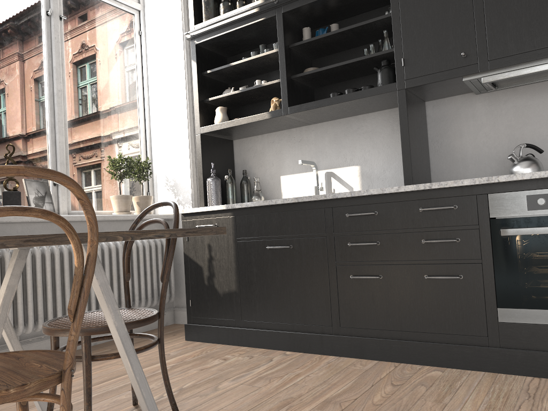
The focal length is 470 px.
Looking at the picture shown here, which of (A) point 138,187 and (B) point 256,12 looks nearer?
(B) point 256,12

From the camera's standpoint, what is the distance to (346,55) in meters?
3.38

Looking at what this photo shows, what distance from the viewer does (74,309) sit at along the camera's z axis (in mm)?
1138

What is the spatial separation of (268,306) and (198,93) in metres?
1.72

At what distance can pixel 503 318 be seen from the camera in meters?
2.29

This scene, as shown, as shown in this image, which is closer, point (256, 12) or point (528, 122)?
point (528, 122)

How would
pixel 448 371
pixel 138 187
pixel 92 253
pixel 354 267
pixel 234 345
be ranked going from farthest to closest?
pixel 138 187 > pixel 234 345 > pixel 354 267 > pixel 448 371 > pixel 92 253

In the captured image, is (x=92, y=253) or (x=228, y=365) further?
(x=228, y=365)

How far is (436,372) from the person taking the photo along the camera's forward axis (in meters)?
2.35

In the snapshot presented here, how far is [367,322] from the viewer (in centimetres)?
267

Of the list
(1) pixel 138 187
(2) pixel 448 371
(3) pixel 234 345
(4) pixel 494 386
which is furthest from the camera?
(1) pixel 138 187

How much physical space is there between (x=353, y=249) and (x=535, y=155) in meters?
1.19

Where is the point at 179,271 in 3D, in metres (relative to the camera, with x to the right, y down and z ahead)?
(-0.83, 0.54, 4.14)

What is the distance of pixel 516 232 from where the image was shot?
2.23 metres

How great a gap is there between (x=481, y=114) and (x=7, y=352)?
2746mm

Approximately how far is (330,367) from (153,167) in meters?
2.57

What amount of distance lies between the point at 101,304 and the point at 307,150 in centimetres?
234

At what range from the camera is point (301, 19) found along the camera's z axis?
3351mm

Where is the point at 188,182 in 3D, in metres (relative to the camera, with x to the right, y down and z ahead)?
(-0.73, -0.23, 4.08)

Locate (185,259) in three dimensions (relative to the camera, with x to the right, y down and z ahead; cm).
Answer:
(-64, 37, 345)

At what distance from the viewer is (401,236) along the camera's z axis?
8.42ft

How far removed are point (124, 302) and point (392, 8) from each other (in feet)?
8.84

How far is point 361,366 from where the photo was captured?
8.30 feet
